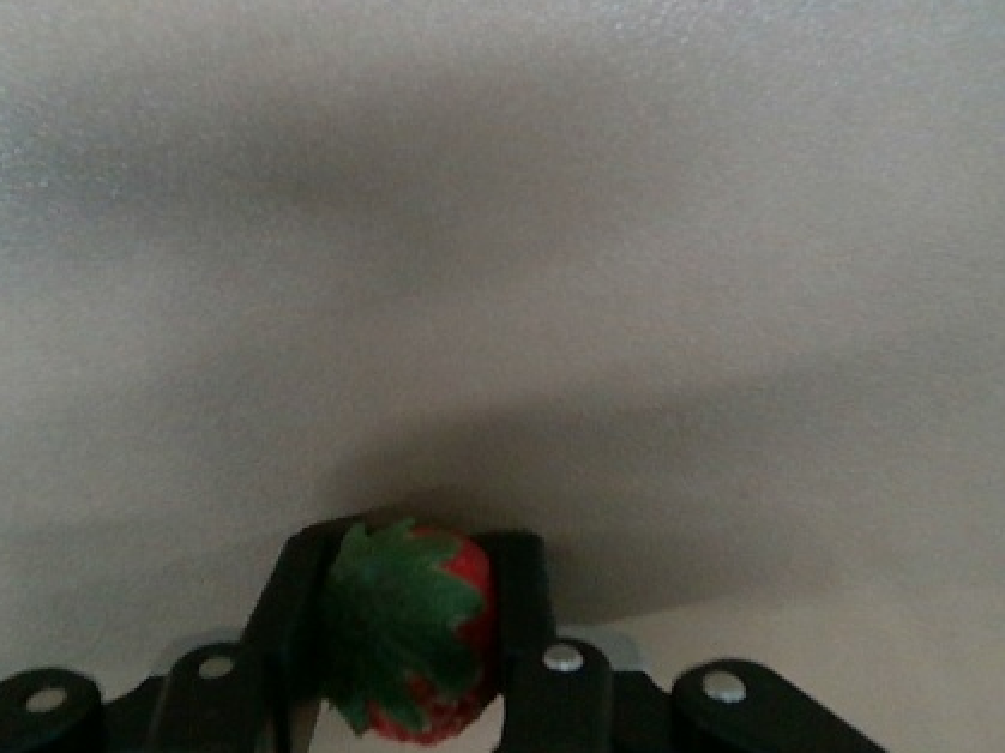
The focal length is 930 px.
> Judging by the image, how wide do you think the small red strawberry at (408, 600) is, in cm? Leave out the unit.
2.5
